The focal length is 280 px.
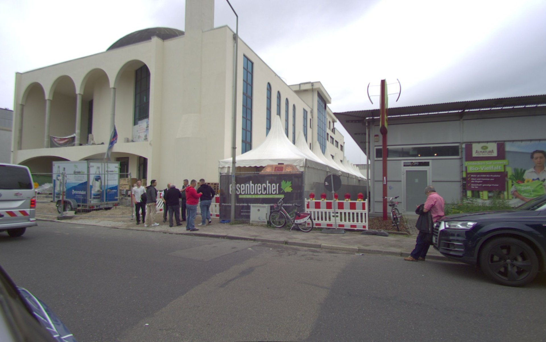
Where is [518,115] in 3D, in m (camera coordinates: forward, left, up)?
(12.03, -10.59, 2.25)

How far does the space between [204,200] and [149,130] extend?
38.6 feet

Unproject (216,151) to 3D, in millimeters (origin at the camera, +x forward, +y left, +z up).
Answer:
(18650, 3418, 1191)

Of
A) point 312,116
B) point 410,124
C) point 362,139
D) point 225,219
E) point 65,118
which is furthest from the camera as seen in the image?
point 312,116

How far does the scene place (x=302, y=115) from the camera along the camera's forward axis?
115 feet

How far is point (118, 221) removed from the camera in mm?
12419

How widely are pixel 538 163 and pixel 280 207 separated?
35.5 ft

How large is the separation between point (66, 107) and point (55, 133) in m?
3.08

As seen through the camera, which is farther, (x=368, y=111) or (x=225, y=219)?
(x=368, y=111)

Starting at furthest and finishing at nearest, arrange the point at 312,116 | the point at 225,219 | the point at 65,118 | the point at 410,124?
the point at 312,116
the point at 65,118
the point at 410,124
the point at 225,219

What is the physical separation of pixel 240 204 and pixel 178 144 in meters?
9.70

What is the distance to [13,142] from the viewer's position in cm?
2687

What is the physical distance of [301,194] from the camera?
34.7 feet

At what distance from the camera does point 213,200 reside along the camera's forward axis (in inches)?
438

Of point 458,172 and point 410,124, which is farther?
point 410,124

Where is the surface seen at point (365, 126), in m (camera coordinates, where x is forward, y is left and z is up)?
(14.55, -4.97, 2.14)

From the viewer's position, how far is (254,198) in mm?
11039

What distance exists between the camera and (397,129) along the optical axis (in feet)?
45.3

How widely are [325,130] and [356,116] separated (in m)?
31.5

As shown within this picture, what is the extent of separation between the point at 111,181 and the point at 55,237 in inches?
284

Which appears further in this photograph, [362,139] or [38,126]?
[38,126]

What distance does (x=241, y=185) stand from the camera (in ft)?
36.6

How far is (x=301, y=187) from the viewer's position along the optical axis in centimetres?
1063
